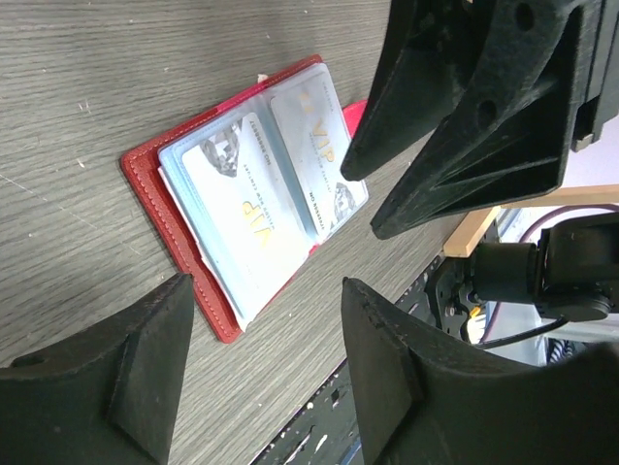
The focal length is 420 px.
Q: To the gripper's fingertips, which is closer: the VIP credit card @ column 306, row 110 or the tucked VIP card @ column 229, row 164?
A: The tucked VIP card
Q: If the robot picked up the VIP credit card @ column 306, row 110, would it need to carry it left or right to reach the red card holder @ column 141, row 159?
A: Left
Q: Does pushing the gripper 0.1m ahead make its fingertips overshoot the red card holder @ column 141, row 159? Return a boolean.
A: True
